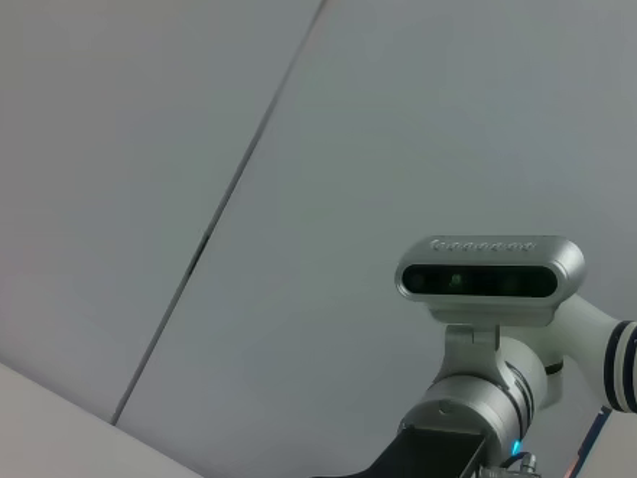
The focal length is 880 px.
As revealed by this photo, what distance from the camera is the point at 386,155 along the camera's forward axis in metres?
0.82

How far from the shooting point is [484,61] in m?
0.81

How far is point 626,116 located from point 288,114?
0.30m

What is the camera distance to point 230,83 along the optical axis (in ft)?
2.77

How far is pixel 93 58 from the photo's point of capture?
86.3 centimetres

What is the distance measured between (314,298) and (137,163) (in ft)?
0.71

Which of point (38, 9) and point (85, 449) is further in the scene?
point (38, 9)

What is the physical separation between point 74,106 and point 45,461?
0.35 m

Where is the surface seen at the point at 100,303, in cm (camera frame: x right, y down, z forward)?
(-21.4, 6.4, 85.6)

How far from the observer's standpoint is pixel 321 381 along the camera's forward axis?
0.83 m

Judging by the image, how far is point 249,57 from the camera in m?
0.84

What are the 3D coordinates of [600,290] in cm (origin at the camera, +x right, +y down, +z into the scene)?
(24.9, 4.6, 79.2)

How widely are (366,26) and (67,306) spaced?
395mm

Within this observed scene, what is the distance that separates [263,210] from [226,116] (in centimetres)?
9.8

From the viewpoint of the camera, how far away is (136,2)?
85.9cm

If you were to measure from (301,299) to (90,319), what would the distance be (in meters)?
0.21

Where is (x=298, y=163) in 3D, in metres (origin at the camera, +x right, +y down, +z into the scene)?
(-0.019, -0.071, 0.833)

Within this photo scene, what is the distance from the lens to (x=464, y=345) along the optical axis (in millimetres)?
495

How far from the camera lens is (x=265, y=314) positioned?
83.5cm
